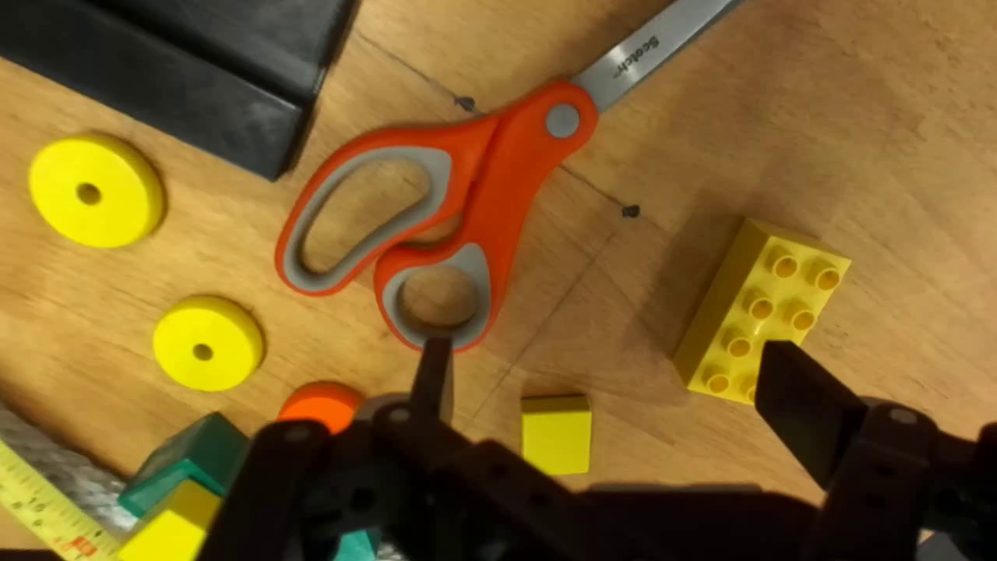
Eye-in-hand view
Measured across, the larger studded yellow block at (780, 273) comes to 3.6cm.
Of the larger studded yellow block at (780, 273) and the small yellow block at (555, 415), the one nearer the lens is the larger studded yellow block.
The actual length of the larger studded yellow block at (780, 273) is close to 6.4cm.
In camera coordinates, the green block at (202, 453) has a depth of 21.5cm.
